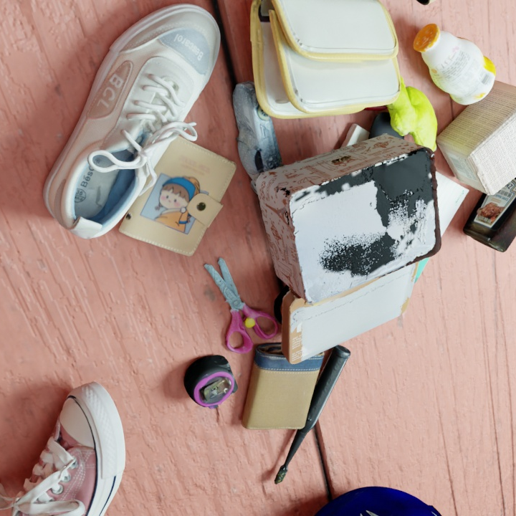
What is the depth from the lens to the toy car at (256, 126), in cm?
68.4
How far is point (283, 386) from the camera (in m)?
0.825
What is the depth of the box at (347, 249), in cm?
73.9
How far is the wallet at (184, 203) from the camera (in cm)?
68.4
